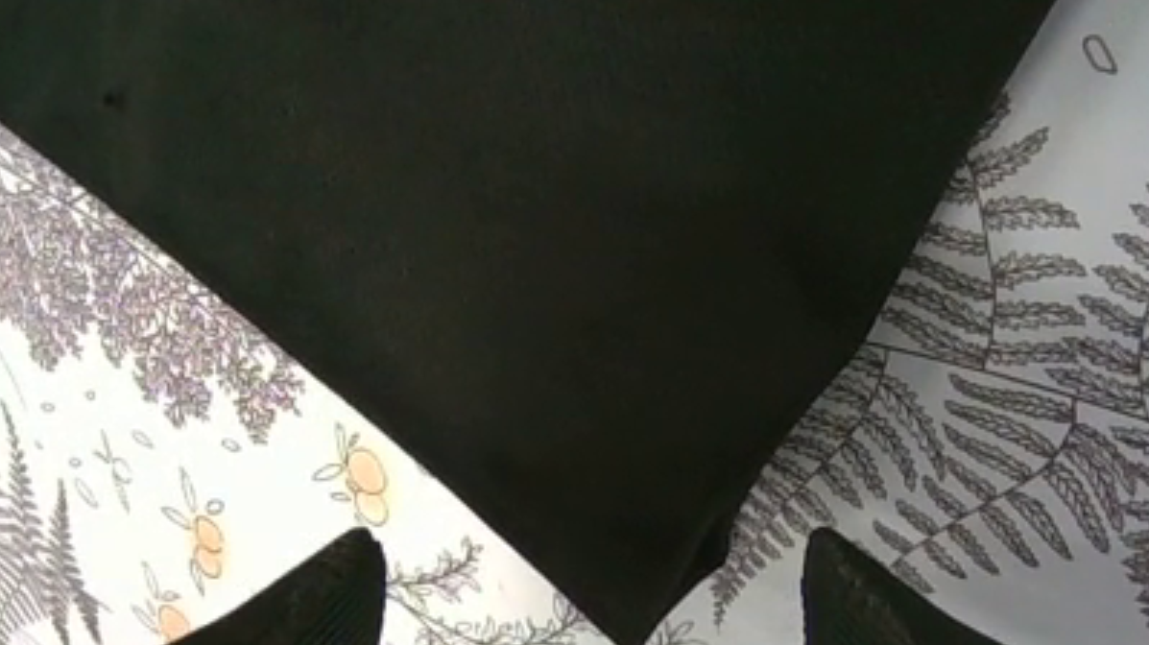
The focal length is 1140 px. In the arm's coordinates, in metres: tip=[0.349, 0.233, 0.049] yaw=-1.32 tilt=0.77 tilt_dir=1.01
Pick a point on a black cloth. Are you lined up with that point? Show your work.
Black cloth: pixel (551, 56)
Where the gripper would land if lowered straight down: (660, 505)
Gap right in the image ≈ -0.021 m
Gap up in the image ≈ 0.061 m
Image right, in the arm's axes = (cos(yaw), sin(yaw)) = (cos(-1.32), sin(-1.32)) = (0.248, -0.969)
Image up, in the arm's axes = (-sin(yaw), cos(yaw)) = (0.969, 0.248)
Move = gap right * image right + gap up * image up = -0.021 * (0.248, -0.969) + 0.061 * (0.969, 0.248) = (0.054, 0.035) m
New position = tip + move = (0.349, 0.233) + (0.054, 0.035) = (0.403, 0.268) m
Length of the move = sqrt(0.054^2 + 0.035^2) = 0.064 m
Lined up (within 0.02 m)? 0.064 >= 0.02, so no
